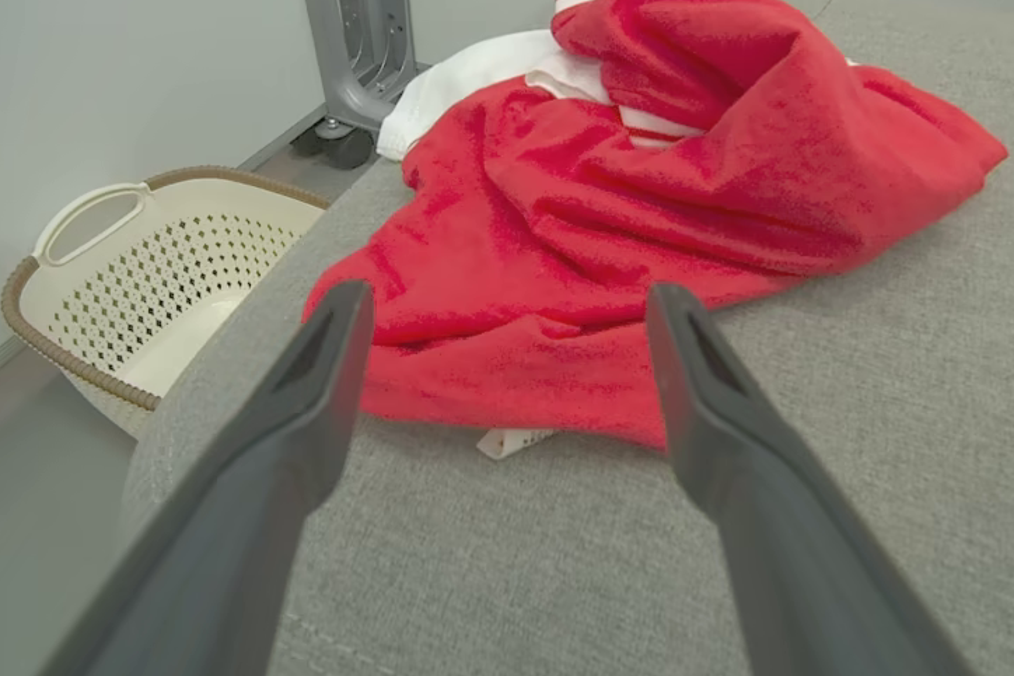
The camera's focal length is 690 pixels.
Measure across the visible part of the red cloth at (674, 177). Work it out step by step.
Physical span: about 16.4 cm
Edges: (381, 414), (836, 47)
Apparent span = sqrt((836 - 381)^2 + (414 - 47)^2) = 585 px
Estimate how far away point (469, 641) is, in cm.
17.2
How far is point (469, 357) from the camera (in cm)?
18.8
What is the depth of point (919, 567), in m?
0.168
